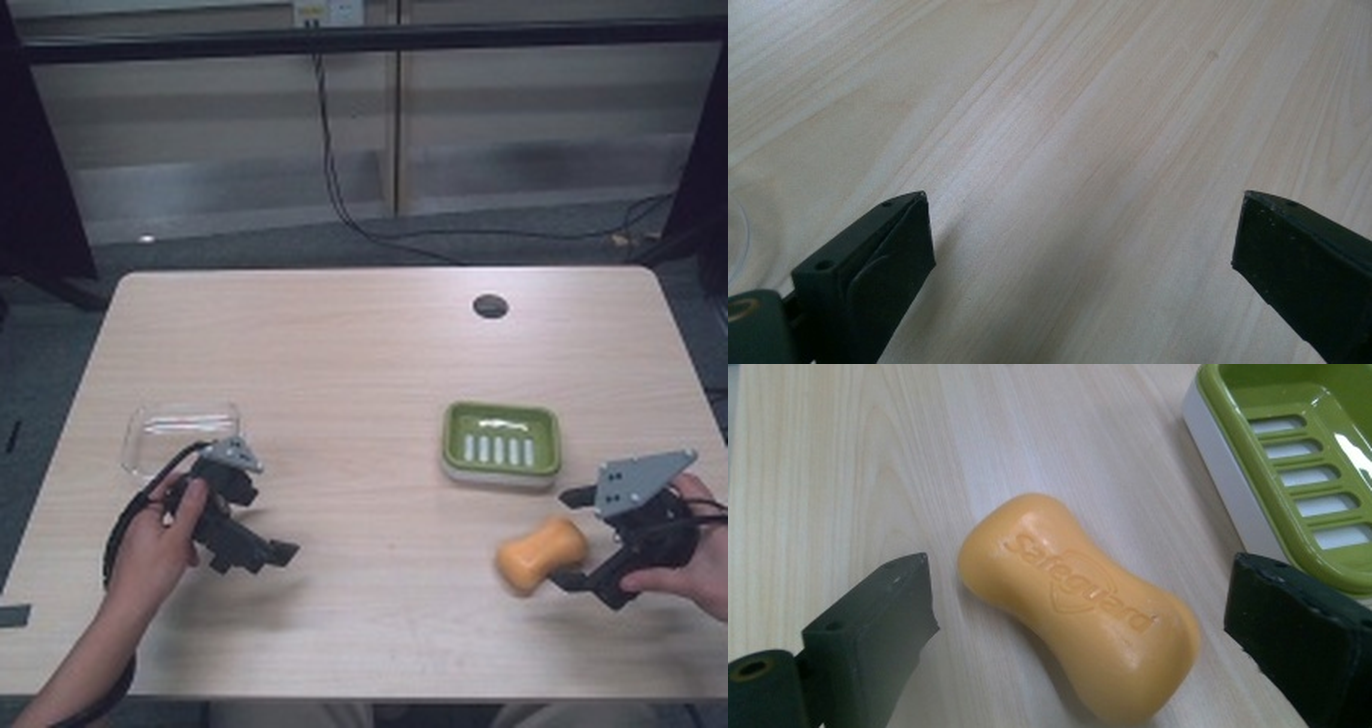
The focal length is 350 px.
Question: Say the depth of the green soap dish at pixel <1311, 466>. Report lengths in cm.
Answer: Somewhere near 17.9 centimeters.

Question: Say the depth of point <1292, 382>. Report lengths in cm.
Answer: Somewhere near 19.4 centimeters.

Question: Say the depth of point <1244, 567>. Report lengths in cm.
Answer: Somewhere near 8.5 centimeters.

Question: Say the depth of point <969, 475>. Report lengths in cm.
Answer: Somewhere near 17.5 centimeters.

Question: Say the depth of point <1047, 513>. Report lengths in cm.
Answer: Somewhere near 13.2 centimeters.

